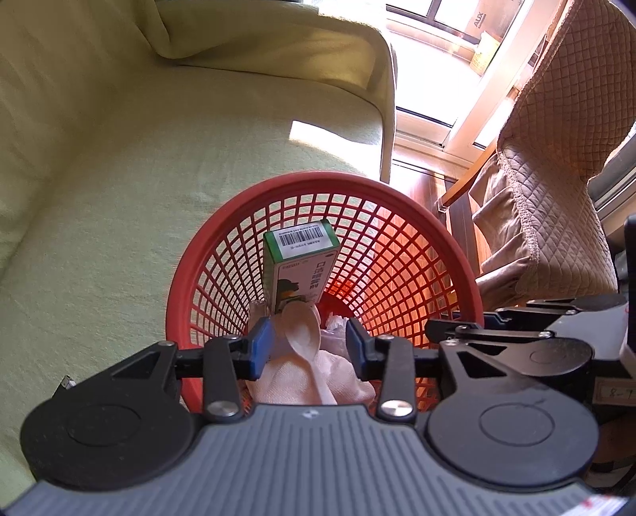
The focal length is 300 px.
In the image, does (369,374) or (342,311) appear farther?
(342,311)

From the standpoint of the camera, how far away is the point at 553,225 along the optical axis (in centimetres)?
50.6

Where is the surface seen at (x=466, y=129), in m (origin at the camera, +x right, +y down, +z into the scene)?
(0.638, -0.546, 1.063)

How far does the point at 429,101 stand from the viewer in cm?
115.9

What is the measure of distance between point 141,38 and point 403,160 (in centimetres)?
103.6

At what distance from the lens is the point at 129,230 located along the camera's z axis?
346 mm

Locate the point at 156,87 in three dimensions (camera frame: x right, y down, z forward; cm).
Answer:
(-33.1, -35.4, 47.3)

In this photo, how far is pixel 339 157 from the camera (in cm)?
47.0

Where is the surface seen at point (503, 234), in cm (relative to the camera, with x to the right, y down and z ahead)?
(42.6, -5.4, 57.8)

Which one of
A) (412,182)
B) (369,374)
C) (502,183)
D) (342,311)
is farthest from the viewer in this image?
(412,182)

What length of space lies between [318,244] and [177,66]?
605 mm

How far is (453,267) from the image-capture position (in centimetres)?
20.2

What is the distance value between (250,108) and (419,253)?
1.381ft

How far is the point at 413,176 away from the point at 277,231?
1.060m

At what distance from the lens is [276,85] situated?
52.8cm

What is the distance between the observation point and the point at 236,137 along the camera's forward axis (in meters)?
0.445

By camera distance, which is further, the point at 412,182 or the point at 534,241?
the point at 412,182

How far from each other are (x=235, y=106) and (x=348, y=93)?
242 millimetres

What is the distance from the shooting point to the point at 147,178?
383 mm

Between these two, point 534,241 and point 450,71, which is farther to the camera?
point 450,71

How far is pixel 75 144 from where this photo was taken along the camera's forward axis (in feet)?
1.213

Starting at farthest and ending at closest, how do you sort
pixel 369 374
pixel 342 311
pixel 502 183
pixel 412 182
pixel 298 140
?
1. pixel 412 182
2. pixel 502 183
3. pixel 298 140
4. pixel 342 311
5. pixel 369 374

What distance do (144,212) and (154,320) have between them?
15.4 centimetres
